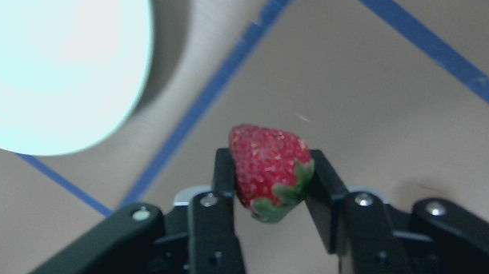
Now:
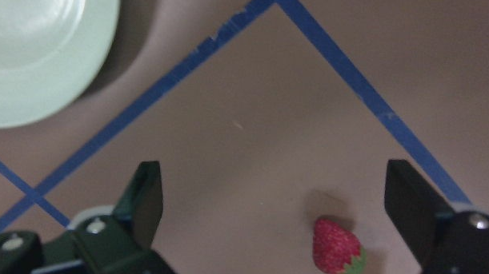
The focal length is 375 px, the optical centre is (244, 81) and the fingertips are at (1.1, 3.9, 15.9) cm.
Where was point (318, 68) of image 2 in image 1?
[381, 38]
